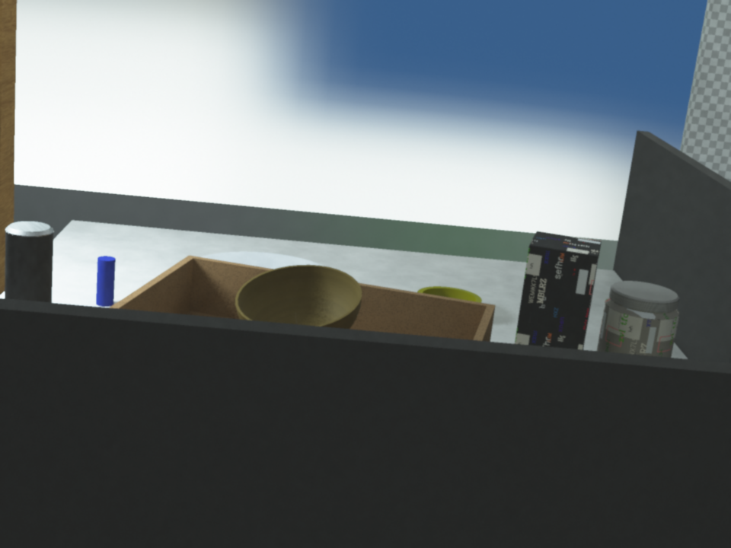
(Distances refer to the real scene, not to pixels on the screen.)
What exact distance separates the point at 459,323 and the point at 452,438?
0.677m

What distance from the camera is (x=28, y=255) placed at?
1.271 m

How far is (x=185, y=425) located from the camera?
2.317 feet

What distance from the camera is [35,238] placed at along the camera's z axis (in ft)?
4.160

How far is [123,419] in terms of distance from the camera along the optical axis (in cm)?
70.4

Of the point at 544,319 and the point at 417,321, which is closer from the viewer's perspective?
the point at 544,319

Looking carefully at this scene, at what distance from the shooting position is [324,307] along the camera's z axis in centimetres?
135.0

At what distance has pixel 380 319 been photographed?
1408 mm

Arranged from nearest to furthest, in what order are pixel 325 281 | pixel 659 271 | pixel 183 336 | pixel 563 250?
pixel 183 336, pixel 563 250, pixel 325 281, pixel 659 271

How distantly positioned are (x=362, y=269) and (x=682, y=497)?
1.043m

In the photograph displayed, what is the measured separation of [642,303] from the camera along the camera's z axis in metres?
1.250

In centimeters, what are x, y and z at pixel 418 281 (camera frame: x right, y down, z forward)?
(8.1, 1.1, 171.1)

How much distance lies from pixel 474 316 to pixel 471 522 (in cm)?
66.2

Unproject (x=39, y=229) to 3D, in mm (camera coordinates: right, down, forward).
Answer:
(-372, -51, 1279)

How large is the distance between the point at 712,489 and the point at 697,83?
3.025m

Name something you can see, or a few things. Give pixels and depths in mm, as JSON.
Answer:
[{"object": "can", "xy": [29, 261], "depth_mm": 1273}]

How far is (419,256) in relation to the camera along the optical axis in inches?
72.91

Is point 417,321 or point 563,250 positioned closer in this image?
point 563,250
